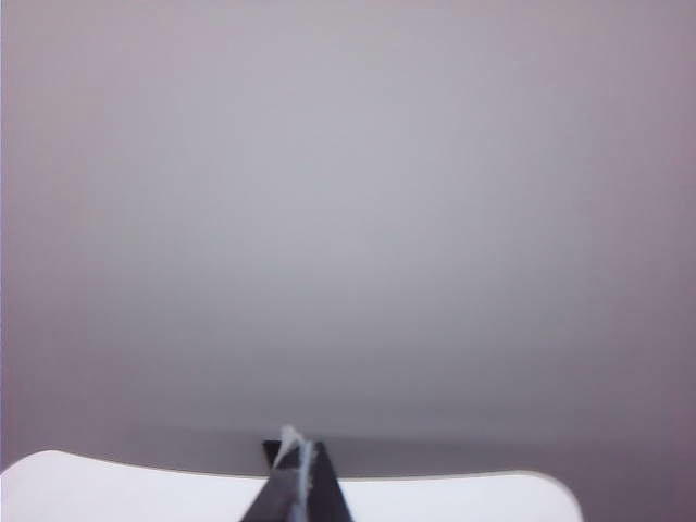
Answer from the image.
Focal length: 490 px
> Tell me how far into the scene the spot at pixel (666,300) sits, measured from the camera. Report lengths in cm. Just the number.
74.3
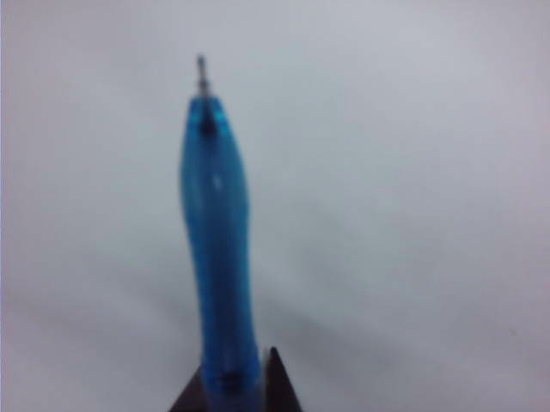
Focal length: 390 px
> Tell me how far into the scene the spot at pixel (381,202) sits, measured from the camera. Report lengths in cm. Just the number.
13.4
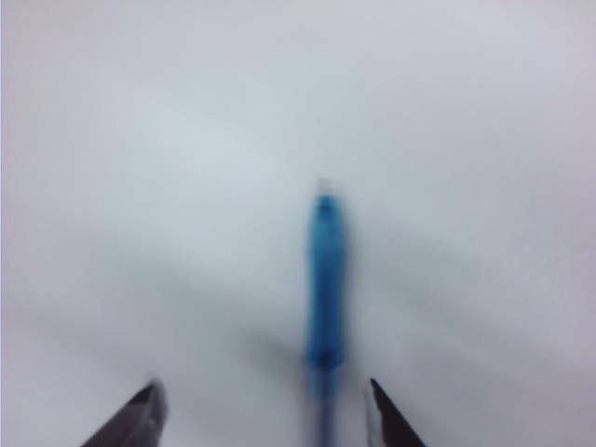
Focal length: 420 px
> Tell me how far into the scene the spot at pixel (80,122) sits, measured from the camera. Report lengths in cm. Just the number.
13.9
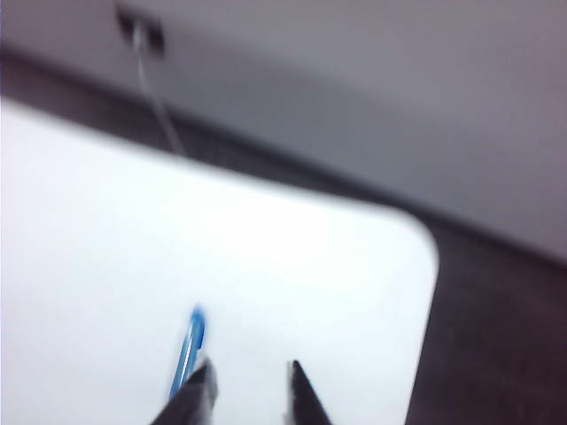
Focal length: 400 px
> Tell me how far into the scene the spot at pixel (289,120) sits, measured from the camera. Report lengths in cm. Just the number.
91.4
